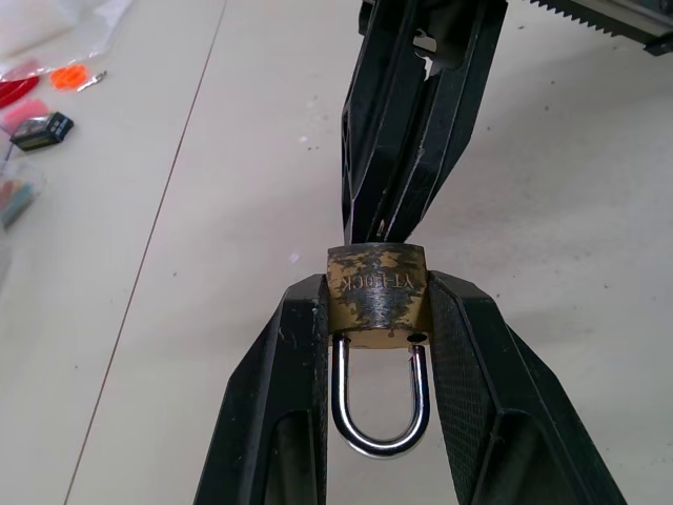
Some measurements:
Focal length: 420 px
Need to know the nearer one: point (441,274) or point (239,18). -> Point (441,274).
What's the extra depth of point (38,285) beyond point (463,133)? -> ~155 mm.
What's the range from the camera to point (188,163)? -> ~276 mm.
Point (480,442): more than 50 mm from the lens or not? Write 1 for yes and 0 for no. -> 1
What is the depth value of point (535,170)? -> ~191 mm.
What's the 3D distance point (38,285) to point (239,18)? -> ~287 mm.
